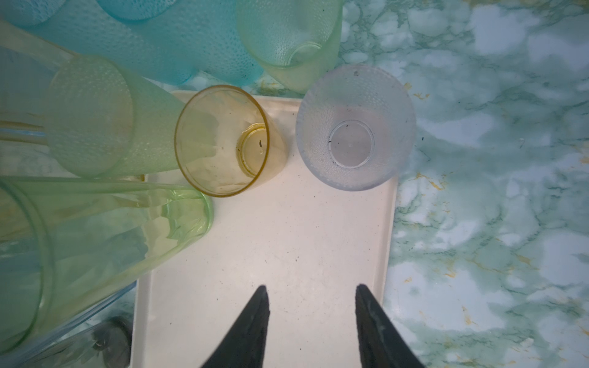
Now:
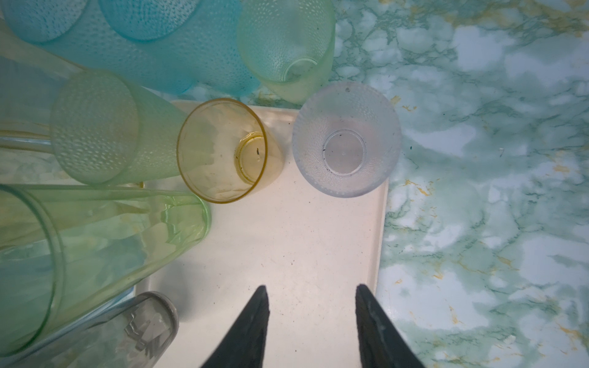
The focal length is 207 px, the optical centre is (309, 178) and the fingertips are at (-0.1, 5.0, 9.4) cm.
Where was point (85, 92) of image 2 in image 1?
[79, 80]
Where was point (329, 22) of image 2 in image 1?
[335, 3]
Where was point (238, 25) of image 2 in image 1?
[238, 5]
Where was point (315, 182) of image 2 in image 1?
[320, 174]
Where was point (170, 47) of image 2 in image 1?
[164, 28]
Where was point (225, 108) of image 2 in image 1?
[226, 96]
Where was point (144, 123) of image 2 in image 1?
[139, 112]
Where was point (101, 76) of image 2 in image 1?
[95, 63]
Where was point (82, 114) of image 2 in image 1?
[77, 103]
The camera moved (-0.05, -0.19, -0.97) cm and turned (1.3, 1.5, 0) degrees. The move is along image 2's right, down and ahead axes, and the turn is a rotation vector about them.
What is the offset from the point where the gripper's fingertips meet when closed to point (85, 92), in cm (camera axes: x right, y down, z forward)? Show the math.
Same point in image 1: (79, 80)
Lens distortion: small
Corrected for the turn = (79, 80) rotated by (-1.3, -1.5, 0) degrees = (69, 83)
Shift in x = 69 - 85 = -16 px
Pixels from centre = 69 - 309 = -240 px
Depth = (focal length * move right - pixels from centre * move ahead) / shift = (207 * (-0.05) - (-240) * (-0.97)) / (-16) = (-10.35 - 232.8) / (-16) = -243.15 / (-16) = 15.2 cm
Right of the camera: about -16.6 cm
Down from the camera: about -6.0 cm
Offset = (right, down, depth) - fingertips = (-16.6, -6.0, 15.2) - (-0.1, 5.0, 9.4) = (-16.5, -11.0, 5.8) cm
Between the fingers? no
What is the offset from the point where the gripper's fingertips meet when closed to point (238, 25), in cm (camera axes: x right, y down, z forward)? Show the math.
Same point in image 1: (238, 5)
Lens distortion: small
Corrected for the turn = (238, 5) rotated by (-1.3, -1.5, 0) degrees = (233, 11)
Shift in y = 11 - 25 = -14 px
Pixels from centre = 11 - 178 = -167 px
Depth = (focal length * move down - pixels from centre * move ahead) / shift = (207 * (-0.19) - (-167) * (-0.97)) / (-14) = (-39.33 - 161.99) / (-14) = -201.32 / (-14) = 14.4 cm
Right of the camera: about -5.0 cm
Down from the camera: about -10.0 cm
Offset = (right, down, depth) - fingertips = (-5.0, -10.0, 14.4) - (-0.1, 5.0, 9.4) = (-4.9, -15.0, 5.0) cm
Between the fingers? no
